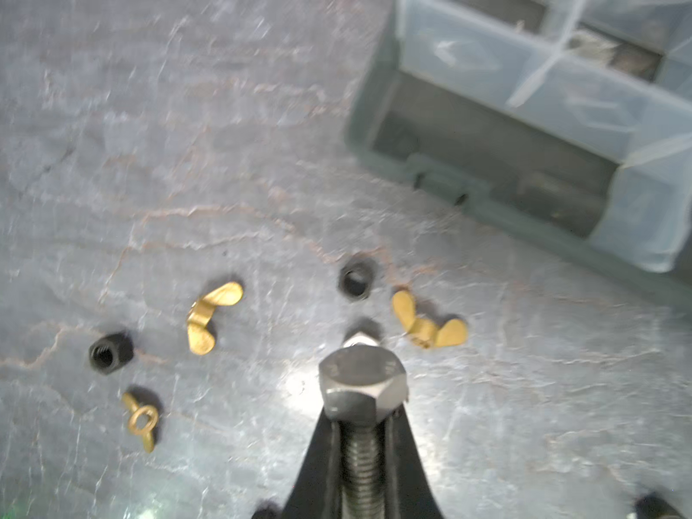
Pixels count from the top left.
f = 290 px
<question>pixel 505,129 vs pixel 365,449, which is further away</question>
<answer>Pixel 505,129</answer>
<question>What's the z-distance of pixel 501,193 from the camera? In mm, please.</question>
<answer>174mm</answer>
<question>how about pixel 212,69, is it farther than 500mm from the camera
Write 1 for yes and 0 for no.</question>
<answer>0</answer>
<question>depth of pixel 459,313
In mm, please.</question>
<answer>181mm</answer>
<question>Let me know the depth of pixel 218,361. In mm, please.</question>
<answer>203mm</answer>
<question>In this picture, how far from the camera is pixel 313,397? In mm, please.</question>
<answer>195mm</answer>
